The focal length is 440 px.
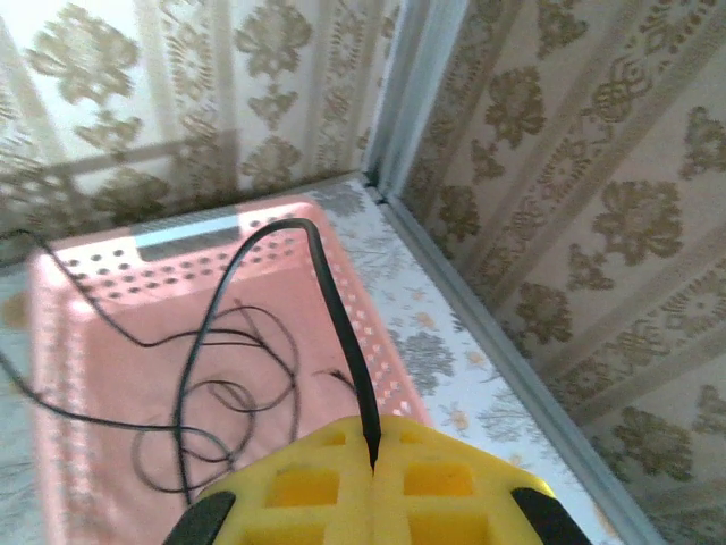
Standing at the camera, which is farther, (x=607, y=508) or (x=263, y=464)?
(x=607, y=508)

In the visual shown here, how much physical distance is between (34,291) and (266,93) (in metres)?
0.247

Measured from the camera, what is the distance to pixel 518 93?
1.225 feet

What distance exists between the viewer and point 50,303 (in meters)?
0.296

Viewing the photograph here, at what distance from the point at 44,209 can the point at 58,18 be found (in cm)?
16.6

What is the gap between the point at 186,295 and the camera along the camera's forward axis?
0.386 meters

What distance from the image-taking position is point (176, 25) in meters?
0.321

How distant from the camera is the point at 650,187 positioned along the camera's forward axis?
1.005 feet

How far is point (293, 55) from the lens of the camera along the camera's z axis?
39.0 centimetres

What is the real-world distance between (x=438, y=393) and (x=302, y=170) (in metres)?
0.289

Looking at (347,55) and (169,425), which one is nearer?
(169,425)

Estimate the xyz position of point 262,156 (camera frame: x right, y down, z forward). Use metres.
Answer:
(-0.108, -0.121, 0.463)

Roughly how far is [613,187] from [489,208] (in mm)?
133

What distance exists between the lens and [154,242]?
0.332m

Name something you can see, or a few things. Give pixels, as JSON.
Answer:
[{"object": "black cable", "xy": [329, 295]}]

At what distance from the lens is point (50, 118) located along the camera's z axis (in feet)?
1.067

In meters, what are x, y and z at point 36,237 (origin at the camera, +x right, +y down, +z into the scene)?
(-0.296, -0.031, 0.394)

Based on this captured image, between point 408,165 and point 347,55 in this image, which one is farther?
point 408,165
